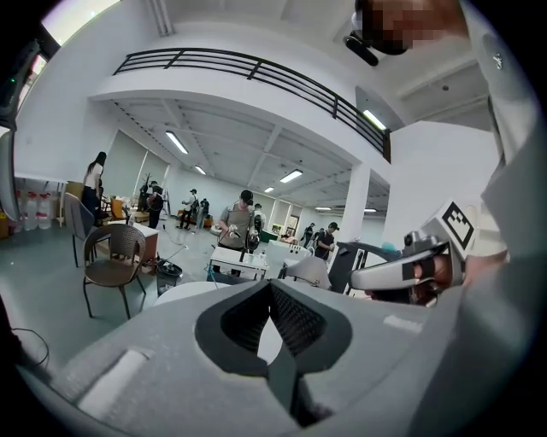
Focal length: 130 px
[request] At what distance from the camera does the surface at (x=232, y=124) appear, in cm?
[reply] 217.6
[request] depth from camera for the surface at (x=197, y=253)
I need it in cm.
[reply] 301.8
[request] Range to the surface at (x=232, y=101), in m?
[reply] 1.288
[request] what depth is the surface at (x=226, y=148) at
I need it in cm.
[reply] 334.1
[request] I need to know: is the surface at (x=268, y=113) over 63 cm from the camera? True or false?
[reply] true
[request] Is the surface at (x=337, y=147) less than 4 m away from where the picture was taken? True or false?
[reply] true
